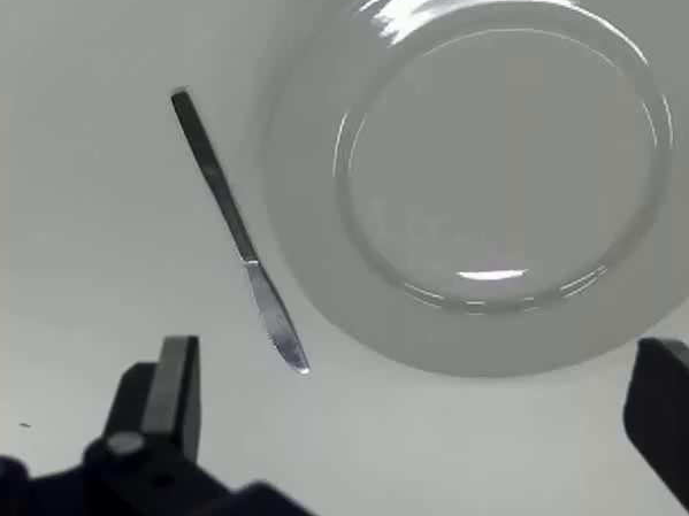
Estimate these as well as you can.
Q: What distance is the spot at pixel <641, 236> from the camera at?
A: Roughly 46.2 centimetres
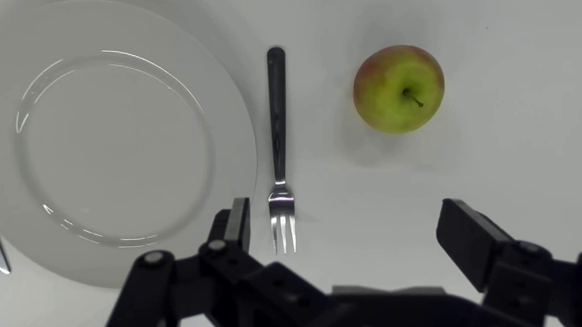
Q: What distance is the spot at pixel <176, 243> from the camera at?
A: Roughly 32.6 centimetres
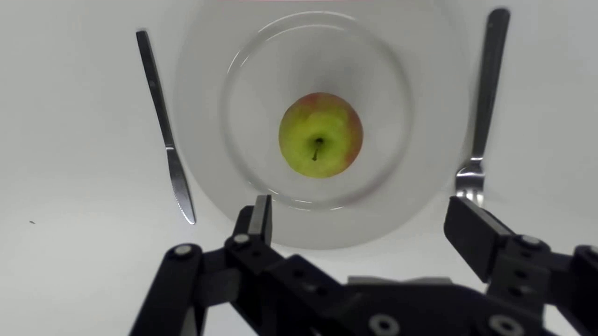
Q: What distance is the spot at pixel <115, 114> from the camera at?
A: Roughly 33.0 centimetres
